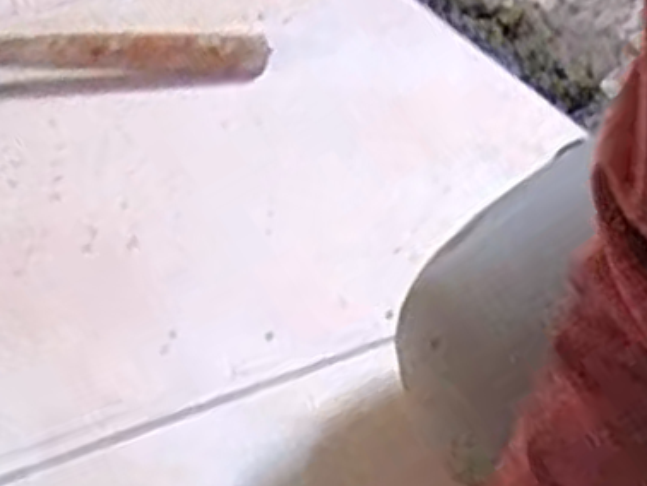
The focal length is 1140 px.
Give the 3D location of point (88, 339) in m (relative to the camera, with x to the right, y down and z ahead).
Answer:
(-0.128, 0.053, 0.624)

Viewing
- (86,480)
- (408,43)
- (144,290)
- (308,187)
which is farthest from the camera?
(408,43)

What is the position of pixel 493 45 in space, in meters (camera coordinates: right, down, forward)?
(0.145, -0.168, 0.973)

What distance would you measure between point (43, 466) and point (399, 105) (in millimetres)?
395

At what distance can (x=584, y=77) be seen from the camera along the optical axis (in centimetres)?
93.5

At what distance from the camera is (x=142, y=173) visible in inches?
29.70

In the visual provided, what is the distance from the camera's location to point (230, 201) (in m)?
0.74

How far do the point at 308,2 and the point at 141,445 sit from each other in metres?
0.52

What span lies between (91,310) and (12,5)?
430 millimetres

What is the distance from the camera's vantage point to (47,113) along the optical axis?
0.83 meters

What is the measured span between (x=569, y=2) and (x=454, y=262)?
24.43 inches

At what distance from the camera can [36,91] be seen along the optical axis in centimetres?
86.7

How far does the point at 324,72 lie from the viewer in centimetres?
87.6

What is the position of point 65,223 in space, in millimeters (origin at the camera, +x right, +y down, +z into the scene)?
(-162, -12, 717)

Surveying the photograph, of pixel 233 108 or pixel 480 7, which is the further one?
pixel 480 7

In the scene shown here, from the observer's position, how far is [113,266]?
689 millimetres

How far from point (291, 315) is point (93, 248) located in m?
0.14

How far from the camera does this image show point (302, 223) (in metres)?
0.73

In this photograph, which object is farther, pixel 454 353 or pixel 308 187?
pixel 308 187

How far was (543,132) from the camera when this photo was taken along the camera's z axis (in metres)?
0.80

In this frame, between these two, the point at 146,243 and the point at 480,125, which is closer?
the point at 146,243

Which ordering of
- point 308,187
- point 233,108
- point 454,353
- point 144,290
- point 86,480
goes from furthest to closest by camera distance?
point 233,108 > point 308,187 > point 144,290 > point 86,480 > point 454,353

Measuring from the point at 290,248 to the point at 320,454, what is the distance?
0.644 feet
